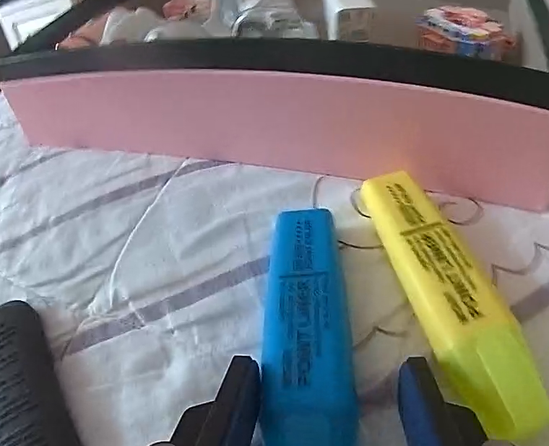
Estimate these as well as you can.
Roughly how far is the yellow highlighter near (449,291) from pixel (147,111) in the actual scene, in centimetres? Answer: 14.8 centimeters
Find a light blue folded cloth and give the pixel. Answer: This photo doesn't show any light blue folded cloth.
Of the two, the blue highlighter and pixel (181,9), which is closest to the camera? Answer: the blue highlighter
